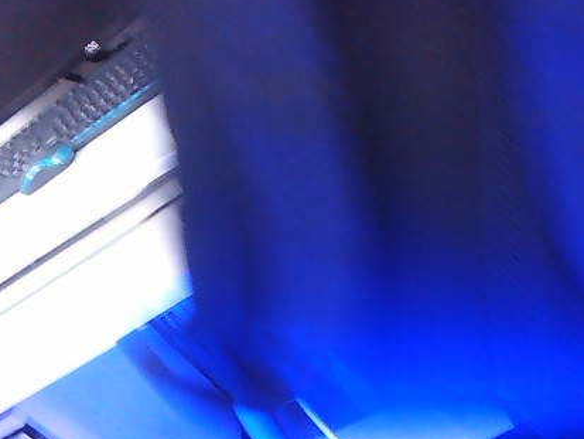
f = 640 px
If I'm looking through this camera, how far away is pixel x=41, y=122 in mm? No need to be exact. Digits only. 1041
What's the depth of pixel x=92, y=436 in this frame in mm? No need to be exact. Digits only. 1003
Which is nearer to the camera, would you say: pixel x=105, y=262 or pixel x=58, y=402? pixel x=105, y=262
